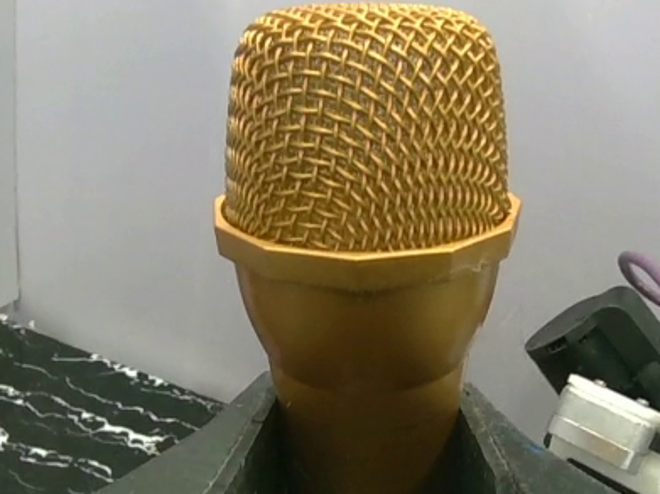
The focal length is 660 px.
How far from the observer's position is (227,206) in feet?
0.351

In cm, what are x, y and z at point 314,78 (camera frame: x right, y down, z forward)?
(-0.2, -2.3, 9.3)

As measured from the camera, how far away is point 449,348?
105 mm

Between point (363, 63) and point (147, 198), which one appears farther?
point (147, 198)

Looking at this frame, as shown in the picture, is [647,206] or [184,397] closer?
[647,206]

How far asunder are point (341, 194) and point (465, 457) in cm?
4.9

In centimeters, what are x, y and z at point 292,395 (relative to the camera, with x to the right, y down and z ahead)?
(-0.6, 2.5, 11.2)

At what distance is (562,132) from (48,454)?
56.6cm

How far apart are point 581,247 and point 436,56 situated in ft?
1.799

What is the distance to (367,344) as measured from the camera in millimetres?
100

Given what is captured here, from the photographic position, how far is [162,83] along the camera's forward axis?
2.270 feet

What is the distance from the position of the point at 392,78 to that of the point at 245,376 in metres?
0.719

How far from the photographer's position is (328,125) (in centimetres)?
9.4

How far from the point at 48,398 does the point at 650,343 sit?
0.608 meters

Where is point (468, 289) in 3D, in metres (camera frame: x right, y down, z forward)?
(0.021, 0.007, 0.101)

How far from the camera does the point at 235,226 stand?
0.104m

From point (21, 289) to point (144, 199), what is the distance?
0.241 metres

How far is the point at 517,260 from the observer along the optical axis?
625 mm

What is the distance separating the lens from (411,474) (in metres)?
0.114

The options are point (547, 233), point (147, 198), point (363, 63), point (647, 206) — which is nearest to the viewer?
point (363, 63)

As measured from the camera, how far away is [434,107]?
0.094 m

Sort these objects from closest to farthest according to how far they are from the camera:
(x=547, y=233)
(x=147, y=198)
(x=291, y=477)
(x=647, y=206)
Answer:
(x=291, y=477)
(x=647, y=206)
(x=547, y=233)
(x=147, y=198)

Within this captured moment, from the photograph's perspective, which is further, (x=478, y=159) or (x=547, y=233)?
(x=547, y=233)
